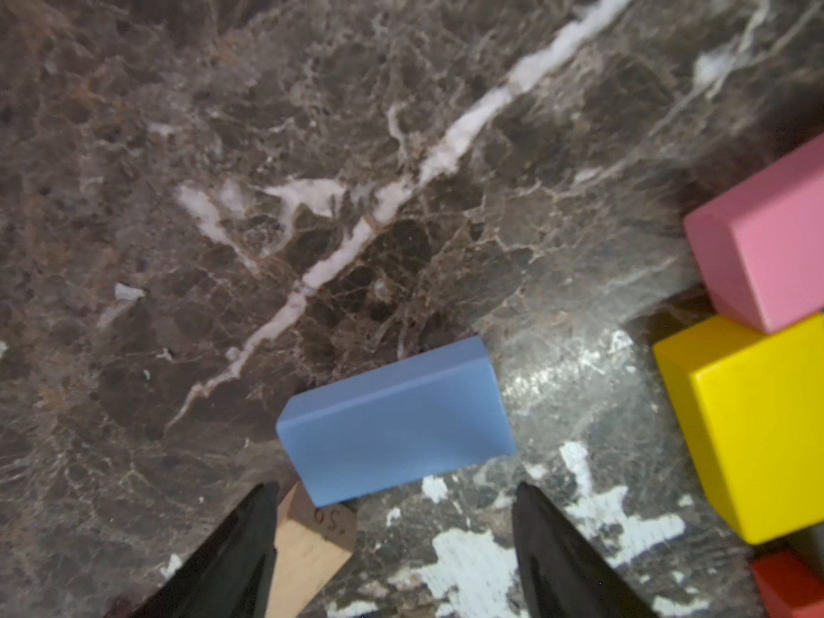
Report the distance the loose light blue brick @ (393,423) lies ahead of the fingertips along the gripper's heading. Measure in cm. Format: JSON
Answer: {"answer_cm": 0.7}
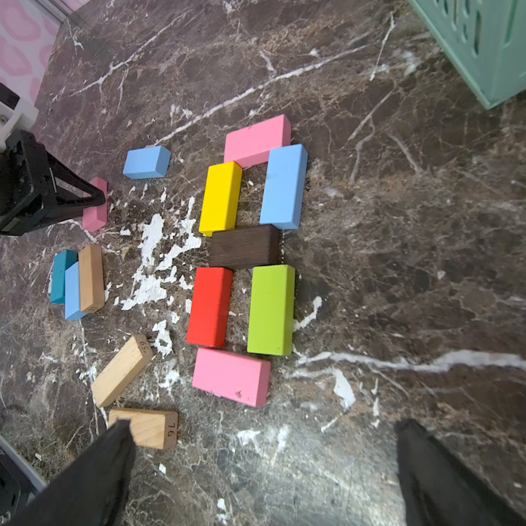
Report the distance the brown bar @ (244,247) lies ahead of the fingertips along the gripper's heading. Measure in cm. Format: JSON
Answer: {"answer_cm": 16.0}
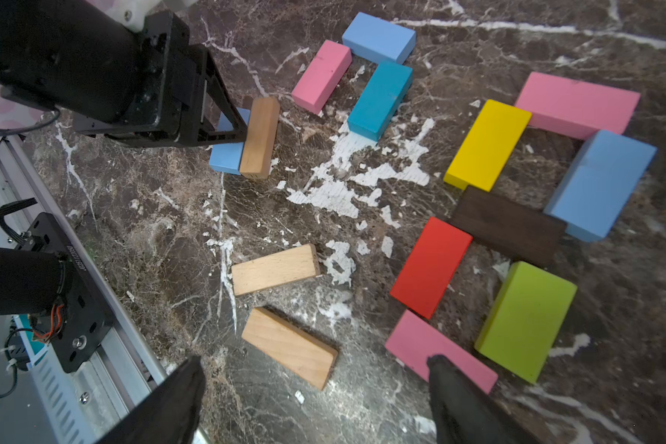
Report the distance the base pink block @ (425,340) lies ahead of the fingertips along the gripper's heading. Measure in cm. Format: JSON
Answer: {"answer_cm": 5.5}
